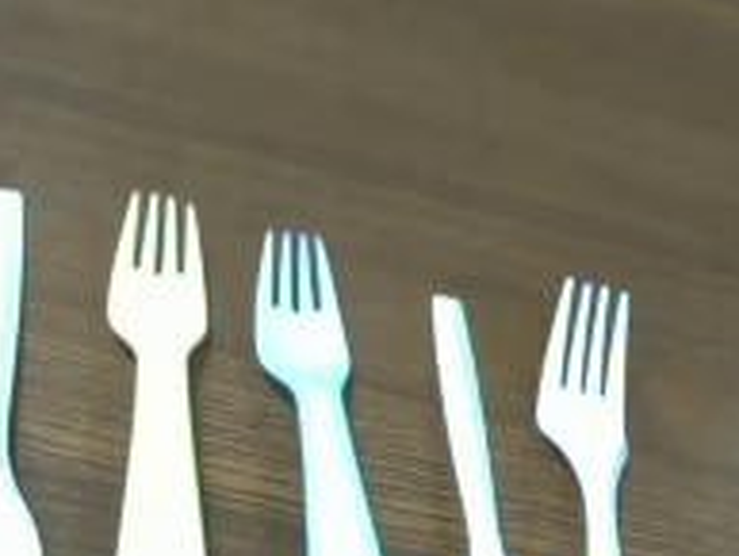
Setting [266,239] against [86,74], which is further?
[86,74]

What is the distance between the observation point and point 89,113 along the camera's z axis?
1.304 feet

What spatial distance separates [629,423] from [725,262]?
102 mm

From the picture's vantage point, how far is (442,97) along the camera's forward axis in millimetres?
462

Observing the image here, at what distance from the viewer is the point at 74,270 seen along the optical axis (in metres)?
0.345

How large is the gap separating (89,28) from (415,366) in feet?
0.562

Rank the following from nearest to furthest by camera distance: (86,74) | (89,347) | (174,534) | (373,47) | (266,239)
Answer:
(174,534), (89,347), (266,239), (86,74), (373,47)

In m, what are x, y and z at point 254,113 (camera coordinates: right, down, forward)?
(-0.037, -0.056, 0.422)

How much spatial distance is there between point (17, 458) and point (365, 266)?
12.2 centimetres

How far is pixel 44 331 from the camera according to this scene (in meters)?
0.328

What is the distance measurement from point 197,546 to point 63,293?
0.086 m

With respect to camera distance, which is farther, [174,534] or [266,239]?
[266,239]

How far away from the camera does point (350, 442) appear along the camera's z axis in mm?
328

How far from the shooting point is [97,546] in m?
0.286

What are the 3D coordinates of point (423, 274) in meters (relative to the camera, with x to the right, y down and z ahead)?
(0.017, -0.002, 0.386)

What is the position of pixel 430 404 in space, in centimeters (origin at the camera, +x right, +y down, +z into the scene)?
(1.8, 3.4, 34.5)

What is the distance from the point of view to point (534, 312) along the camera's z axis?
0.387 m

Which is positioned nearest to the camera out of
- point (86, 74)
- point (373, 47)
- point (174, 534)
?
point (174, 534)

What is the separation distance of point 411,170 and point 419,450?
0.123 m

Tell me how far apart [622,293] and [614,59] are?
0.163 meters

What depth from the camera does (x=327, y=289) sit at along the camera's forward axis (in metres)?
0.365

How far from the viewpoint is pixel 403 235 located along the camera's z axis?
1.300ft
